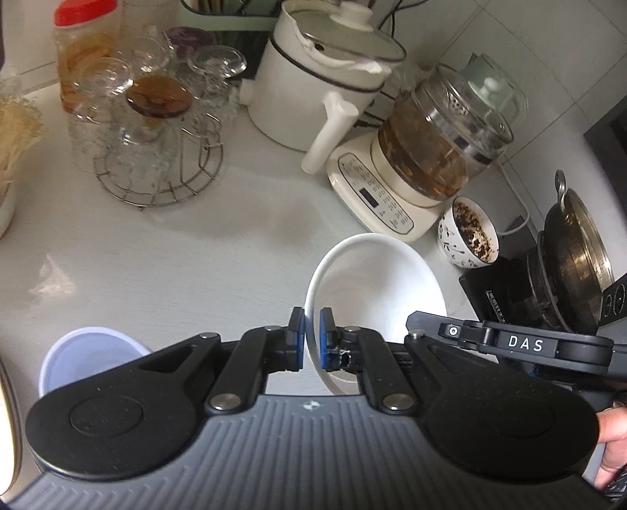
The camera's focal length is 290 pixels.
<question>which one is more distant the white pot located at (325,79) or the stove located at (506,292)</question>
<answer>the stove</answer>
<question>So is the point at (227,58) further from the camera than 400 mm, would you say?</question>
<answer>no</answer>
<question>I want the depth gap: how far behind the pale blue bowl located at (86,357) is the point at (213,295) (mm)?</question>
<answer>95 mm</answer>
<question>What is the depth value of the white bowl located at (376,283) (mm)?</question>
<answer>206 mm</answer>
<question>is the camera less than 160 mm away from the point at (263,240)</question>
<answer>no</answer>
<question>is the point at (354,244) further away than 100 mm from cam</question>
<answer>yes</answer>
